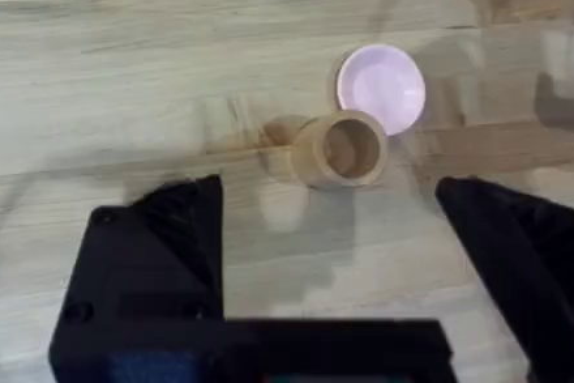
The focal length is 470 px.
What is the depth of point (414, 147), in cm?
41.8
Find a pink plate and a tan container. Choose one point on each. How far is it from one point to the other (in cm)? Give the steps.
Pink plate: pixel (381, 90), depth ≈ 41.2 cm
Tan container: pixel (338, 152), depth ≈ 37.7 cm
Offset across the image ≈ 7.0 cm
Depth offset = 41.2 - 37.7 = 3.5 cm
Straight-line distance = √(offset across the image² + depth offset²) = √(7.0² + 3.5²) = 7.8 cm
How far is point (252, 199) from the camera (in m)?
0.392
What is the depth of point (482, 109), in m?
0.431
